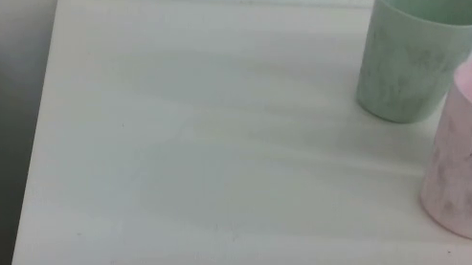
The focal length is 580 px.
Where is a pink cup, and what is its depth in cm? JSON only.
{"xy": [458, 165], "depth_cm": 31.9}
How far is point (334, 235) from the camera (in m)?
0.336
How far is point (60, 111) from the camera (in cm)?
40.9
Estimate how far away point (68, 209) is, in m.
0.335
